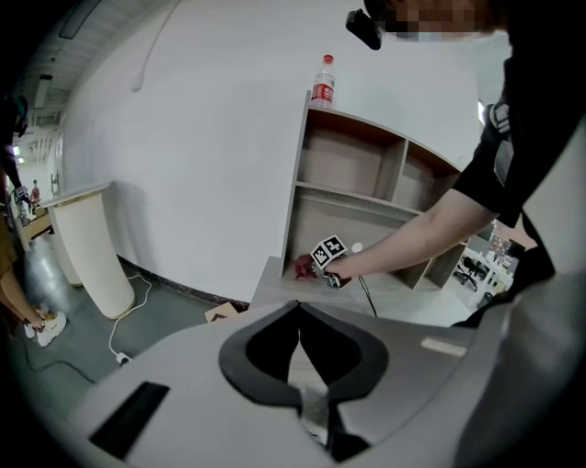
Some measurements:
Query: So which is further, pixel (327, 261) or the red cloth at pixel (302, 267)? Return JSON.
Result: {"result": "red cloth at pixel (302, 267)"}
Query: Depth-wise, which is further back, pixel (327, 249) or pixel (262, 207)? Return JSON.
Result: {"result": "pixel (262, 207)"}
Query: nearer the camera? pixel (270, 263) or pixel (304, 126)
Return JSON.
Result: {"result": "pixel (304, 126)"}
Query: Give me the depth of pixel (247, 232). I need it in m. Return JSON.
Result: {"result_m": 0.585}
